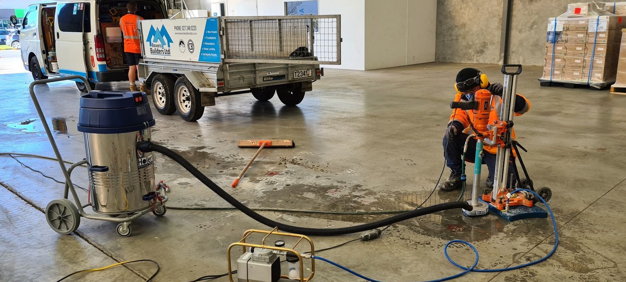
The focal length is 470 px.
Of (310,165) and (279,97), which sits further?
(279,97)

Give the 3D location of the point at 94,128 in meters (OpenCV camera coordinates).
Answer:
(-1.45, -0.08, 3.12)

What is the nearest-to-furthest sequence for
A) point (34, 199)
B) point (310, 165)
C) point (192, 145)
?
point (34, 199), point (310, 165), point (192, 145)

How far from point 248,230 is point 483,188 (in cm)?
239

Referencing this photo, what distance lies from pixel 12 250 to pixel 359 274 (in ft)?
7.76

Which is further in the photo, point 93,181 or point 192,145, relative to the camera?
point 192,145

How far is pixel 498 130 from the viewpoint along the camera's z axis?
3.21 meters

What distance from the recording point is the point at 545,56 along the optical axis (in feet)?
32.8

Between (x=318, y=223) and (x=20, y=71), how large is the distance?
52.4ft

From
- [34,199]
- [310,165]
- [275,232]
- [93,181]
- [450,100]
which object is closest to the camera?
[275,232]

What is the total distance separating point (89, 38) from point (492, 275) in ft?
29.9

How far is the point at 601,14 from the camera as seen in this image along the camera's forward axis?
362 inches

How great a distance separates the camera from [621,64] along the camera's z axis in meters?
8.76

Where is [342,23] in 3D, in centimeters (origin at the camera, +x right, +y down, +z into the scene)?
(88, -356, 1419)

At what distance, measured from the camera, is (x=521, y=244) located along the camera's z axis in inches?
120

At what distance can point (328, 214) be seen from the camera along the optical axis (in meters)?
3.65

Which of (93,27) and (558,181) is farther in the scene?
(93,27)

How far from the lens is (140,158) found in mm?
3264

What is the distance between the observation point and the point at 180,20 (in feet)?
22.8

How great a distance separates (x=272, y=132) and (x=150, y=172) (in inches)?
126

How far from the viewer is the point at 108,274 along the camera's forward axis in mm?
2838

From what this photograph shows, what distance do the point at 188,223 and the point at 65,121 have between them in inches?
203

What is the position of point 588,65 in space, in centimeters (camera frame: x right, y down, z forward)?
(554, -153, 935)
